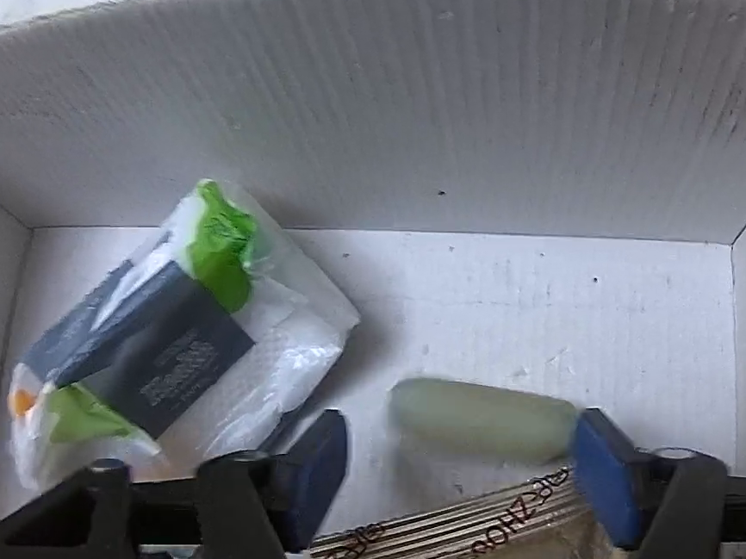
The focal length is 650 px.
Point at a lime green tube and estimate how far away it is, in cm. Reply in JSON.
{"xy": [456, 417], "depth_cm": 15.2}
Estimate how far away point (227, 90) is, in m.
0.146
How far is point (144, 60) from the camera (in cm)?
13.5
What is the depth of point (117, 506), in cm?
7.4
